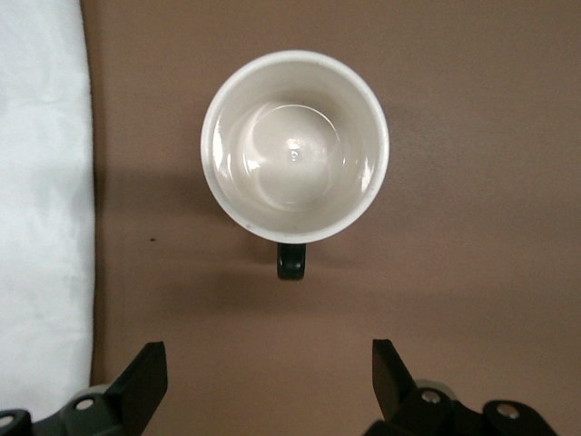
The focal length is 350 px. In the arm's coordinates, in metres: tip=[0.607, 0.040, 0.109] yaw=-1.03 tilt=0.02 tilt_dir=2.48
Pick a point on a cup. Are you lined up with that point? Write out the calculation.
Cup: pixel (295, 140)
Where the gripper would land: (280, 277)
Offset right in the image ~ 0.013 m
Offset up in the image ~ 0.104 m
Image right, in the arm's axes = (cos(yaw), sin(yaw)) = (cos(-1.03), sin(-1.03)) = (0.515, -0.857)
Image up, in the arm's axes = (-sin(yaw), cos(yaw)) = (0.857, 0.515)
Move = offset right * image right + offset up * image up = 0.013 * (0.515, -0.857) + 0.104 * (0.857, 0.515) = (0.096, 0.042) m
Target = tip + move = (0.607, 0.040) + (0.096, 0.042) = (0.703, 0.082) m
Distance to move = sqrt(0.096**2 + 0.042**2) = 0.105 m
Lined up (within 0.02 m)? 0.105 >= 0.02, so no
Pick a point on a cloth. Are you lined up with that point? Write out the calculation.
Cloth: pixel (47, 203)
Where the gripper would land: (280, 277)
Offset right in the image ~ -0.175 m
Offset up in the image ~ 0.060 m
Image right, in the arm's axes = (cos(yaw), sin(yaw)) = (cos(-1.03), sin(-1.03)) = (0.515, -0.857)
Image up, in the arm's axes = (-sin(yaw), cos(yaw)) = (0.857, 0.515)
Move = offset right * image right + offset up * image up = -0.175 * (0.515, -0.857) + 0.060 * (0.857, 0.515) = (-0.039, 0.181) m
Target = tip + move = (0.607, 0.040) + (-0.039, 0.181) = (0.568, 0.221) m
Distance to move = sqrt((-0.039)**2 + 0.181**2) = 0.185 m
Lined up (within 0.02 m)? 0.185 >= 0.02, so no
